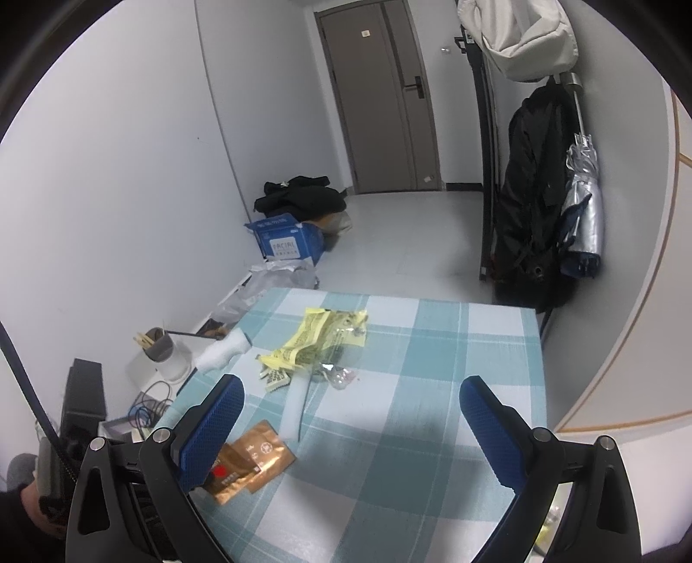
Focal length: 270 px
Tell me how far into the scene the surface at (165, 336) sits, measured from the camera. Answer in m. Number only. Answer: 0.704
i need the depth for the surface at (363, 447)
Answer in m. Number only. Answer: 0.219
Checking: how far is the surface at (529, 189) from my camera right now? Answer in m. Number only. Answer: 0.322
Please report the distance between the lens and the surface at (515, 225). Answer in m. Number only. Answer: 0.373
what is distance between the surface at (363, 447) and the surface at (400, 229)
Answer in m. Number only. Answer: 1.500
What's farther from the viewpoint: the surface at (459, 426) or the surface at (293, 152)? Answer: surface at (293, 152)
